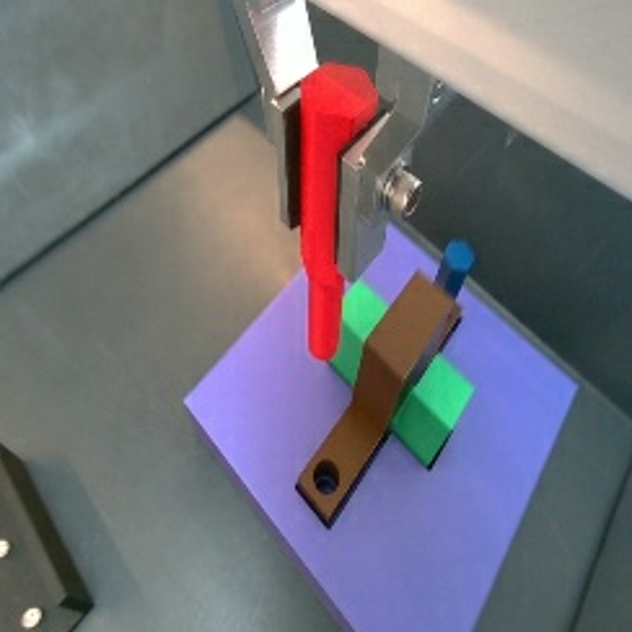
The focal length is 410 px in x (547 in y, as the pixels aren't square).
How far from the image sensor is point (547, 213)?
368mm

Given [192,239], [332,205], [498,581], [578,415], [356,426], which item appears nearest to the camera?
[332,205]

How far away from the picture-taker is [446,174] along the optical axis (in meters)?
0.425

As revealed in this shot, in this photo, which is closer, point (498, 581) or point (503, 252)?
point (498, 581)

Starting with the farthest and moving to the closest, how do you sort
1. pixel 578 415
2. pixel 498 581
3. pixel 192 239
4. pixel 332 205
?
pixel 192 239 → pixel 578 415 → pixel 498 581 → pixel 332 205

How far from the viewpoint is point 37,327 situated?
393mm

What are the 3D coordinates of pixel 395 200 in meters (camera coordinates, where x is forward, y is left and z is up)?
(0.117, -0.023, 0.025)

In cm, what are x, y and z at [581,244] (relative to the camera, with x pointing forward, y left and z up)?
(35.8, -23.5, 4.7)

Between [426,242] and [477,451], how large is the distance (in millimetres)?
213

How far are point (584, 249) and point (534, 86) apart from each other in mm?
361

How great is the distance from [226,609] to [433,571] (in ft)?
0.510

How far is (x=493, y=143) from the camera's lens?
0.380 meters

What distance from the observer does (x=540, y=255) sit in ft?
1.272

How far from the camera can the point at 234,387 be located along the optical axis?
0.321 metres

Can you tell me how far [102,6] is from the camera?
1.479 ft

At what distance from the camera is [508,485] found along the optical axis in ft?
0.988

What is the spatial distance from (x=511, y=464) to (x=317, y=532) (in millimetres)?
153

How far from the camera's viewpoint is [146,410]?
1.198ft

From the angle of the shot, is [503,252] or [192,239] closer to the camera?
[503,252]

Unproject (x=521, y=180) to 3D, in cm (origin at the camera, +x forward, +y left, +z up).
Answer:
(37.4, -19.0, 9.4)

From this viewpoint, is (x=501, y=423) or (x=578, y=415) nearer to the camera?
(x=501, y=423)

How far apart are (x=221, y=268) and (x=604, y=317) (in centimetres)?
37.2

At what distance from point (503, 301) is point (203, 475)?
0.330 m
